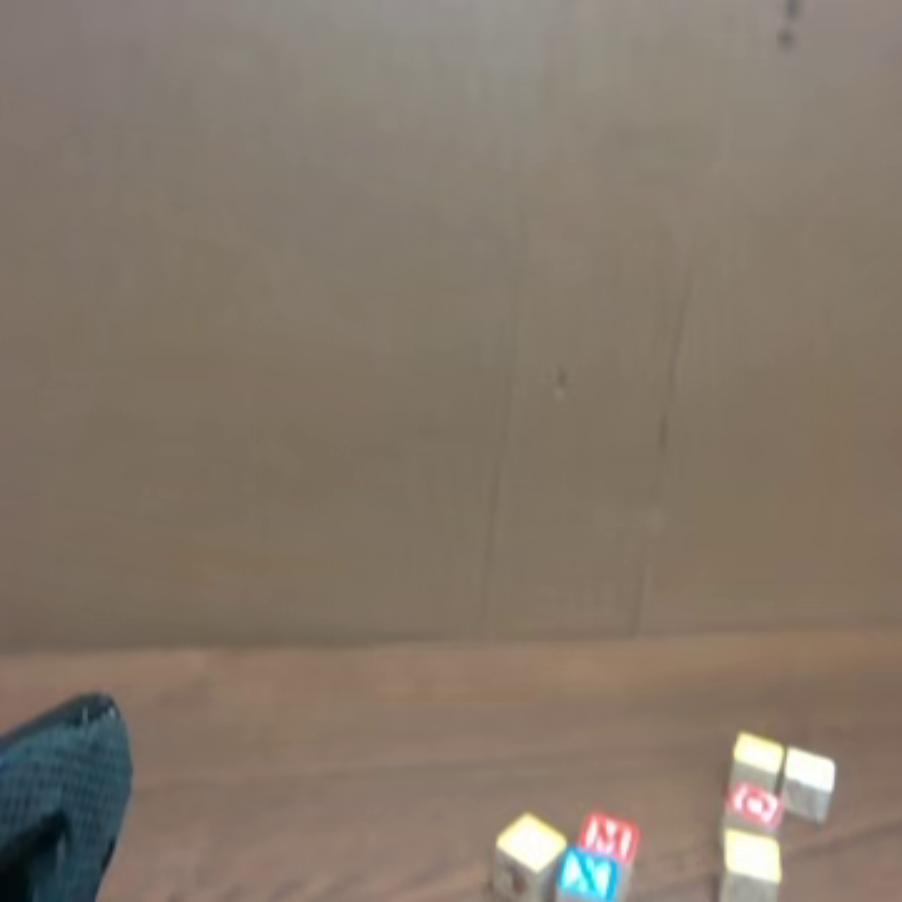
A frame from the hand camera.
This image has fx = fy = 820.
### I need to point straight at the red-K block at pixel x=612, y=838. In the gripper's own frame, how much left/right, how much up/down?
Right 42 mm, then down 330 mm

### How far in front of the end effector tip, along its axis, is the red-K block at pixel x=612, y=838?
249 mm

